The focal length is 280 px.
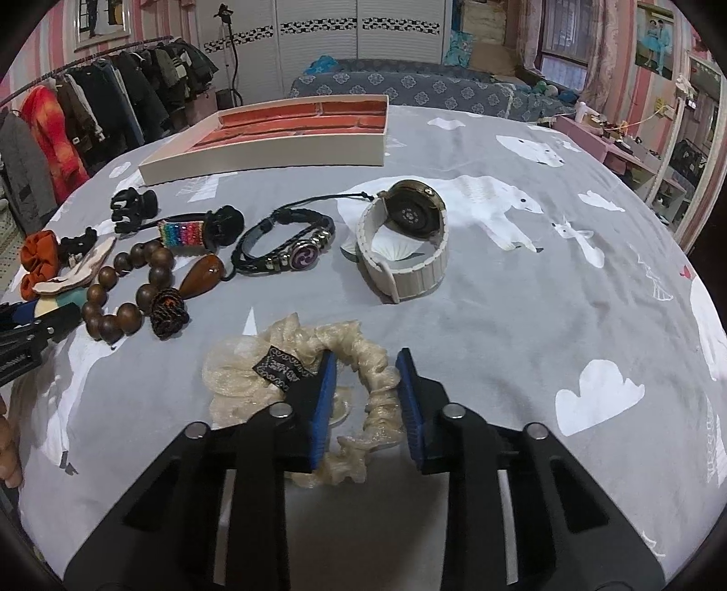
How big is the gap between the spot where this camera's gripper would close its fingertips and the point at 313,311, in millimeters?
41

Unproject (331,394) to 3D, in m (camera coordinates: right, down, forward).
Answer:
(-0.011, 0.037, 0.094)

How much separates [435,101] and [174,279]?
5.351 ft

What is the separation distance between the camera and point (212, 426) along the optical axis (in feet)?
0.338

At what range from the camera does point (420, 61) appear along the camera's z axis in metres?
2.486

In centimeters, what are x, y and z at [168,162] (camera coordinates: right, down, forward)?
(-24.2, -15.7, 26.1)

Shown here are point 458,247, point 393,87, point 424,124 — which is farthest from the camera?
point 393,87

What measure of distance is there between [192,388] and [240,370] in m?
0.036

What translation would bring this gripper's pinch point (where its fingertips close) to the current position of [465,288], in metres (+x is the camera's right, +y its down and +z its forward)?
(0.058, -0.037, 0.026)

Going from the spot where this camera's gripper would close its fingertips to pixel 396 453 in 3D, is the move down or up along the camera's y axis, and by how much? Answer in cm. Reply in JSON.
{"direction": "down", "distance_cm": 3.0}

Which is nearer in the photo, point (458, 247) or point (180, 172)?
point (458, 247)

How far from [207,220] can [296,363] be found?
0.419 feet

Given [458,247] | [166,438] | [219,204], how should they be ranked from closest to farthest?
[166,438] < [458,247] < [219,204]

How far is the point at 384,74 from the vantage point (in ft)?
3.865

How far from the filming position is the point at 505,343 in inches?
5.09

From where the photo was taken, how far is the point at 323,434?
7.6 cm

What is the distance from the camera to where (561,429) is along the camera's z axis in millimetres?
95

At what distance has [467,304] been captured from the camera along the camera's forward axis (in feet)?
0.483

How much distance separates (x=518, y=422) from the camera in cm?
10.2

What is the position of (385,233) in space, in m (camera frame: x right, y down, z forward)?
(0.016, -0.038, 0.191)

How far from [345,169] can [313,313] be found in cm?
17.3

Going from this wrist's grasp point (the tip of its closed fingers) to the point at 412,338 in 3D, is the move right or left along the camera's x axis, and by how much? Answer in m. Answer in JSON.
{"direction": "right", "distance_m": 0.023}

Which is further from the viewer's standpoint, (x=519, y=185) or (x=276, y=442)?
(x=519, y=185)

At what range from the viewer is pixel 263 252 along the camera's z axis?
7.16 inches

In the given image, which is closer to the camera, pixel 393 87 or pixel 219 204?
pixel 219 204

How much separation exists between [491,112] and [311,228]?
1.732 meters

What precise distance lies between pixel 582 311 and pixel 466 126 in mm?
348
